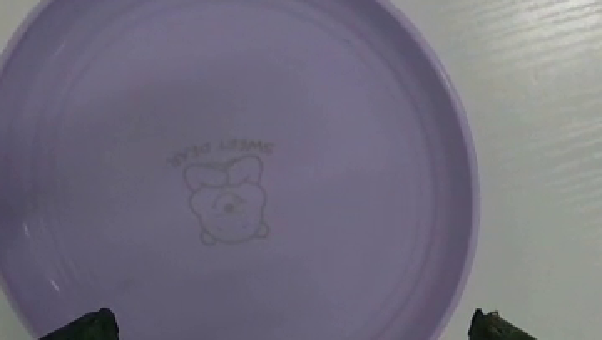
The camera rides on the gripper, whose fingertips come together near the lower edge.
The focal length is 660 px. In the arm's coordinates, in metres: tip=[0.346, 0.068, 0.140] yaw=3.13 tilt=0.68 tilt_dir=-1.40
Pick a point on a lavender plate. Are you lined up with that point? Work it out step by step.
Lavender plate: at (223, 180)
Where the gripper would land if lowered straight down: (347, 228)
Gap right in the picture ≈ -0.051 m
Gap up in the picture ≈ 0.020 m
Picture right, in the arm's axes = (cos(yaw), sin(yaw)) = (cos(3.13), sin(3.13)) = (-1.000, 0.012)
Picture up, in the arm's axes = (-sin(yaw), cos(yaw)) = (-0.012, -1.000)
Move = gap right × picture right + gap up × picture up = -0.051 × (-1.000, 0.012) + 0.020 × (-0.012, -1.000) = (0.051, -0.021) m
Target = tip + move = (0.346, 0.068) + (0.051, -0.021) = (0.397, 0.047) m
Distance to move = √(0.051² + (-0.021)²) = 0.055 m
Lined up (within 0.02 m)? 0.055 ≥ 0.02, so no
